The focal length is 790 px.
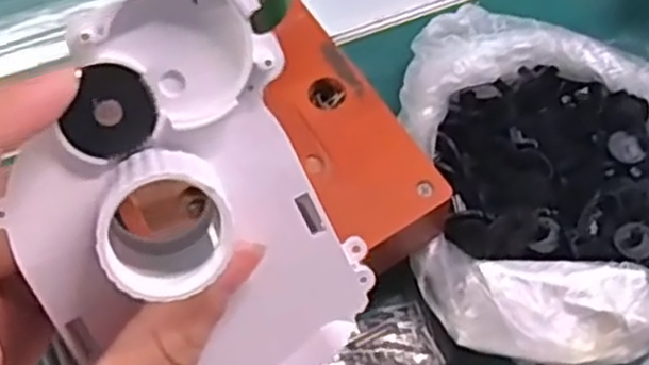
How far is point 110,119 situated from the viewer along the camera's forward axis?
0.17 m

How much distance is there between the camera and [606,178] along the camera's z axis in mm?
414

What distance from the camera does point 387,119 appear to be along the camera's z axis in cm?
36.7

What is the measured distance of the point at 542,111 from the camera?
1.376ft

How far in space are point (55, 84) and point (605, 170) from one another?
12.77 inches

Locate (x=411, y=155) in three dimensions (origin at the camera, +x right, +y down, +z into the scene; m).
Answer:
(0.040, -0.013, 0.361)

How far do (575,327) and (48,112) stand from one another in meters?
0.27

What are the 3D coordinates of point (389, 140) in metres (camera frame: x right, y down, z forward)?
(0.031, -0.020, 0.363)

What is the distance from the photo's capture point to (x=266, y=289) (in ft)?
0.65

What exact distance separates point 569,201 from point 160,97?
0.904 feet

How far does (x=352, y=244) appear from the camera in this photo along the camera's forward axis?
202mm

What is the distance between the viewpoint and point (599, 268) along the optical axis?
1.206 ft

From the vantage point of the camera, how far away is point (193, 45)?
0.581 feet

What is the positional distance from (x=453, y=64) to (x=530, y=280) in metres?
0.13

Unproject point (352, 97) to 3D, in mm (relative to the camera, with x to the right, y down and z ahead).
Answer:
(14, -41, 374)

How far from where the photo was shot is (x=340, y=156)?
362 millimetres

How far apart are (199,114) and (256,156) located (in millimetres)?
19

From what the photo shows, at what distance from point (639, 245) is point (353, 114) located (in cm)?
15.5
